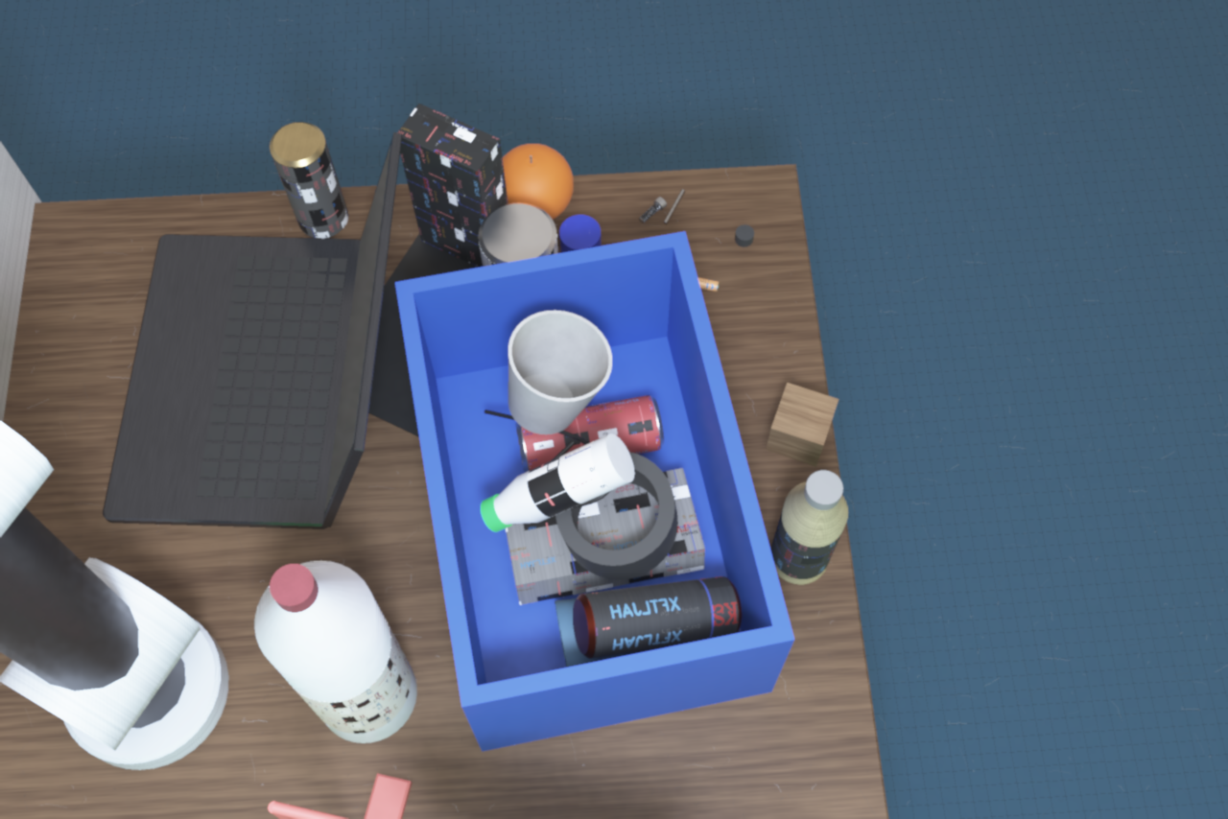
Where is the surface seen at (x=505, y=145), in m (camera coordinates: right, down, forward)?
(-0.193, -0.468, 2.405)

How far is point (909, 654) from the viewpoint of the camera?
201.2cm

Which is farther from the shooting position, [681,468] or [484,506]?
[681,468]

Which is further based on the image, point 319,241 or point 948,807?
point 948,807

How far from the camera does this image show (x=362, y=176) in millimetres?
2377

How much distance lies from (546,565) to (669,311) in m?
0.28

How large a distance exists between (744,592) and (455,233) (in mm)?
468

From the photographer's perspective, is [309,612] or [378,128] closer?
[309,612]

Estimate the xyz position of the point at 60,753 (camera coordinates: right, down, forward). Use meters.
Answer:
(-0.482, 0.300, 1.183)

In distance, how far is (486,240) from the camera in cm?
127.6

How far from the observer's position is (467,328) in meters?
1.26

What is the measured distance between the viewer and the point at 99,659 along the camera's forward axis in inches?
39.20

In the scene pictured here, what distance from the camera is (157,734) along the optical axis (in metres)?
1.16

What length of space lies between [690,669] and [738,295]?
1.477 ft

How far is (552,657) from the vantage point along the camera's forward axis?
1214mm

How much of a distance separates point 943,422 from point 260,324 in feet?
3.97

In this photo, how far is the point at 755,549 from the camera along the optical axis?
108.2cm

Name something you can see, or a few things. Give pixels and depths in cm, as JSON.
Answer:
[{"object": "cap", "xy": [744, 236], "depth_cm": 139.3}]
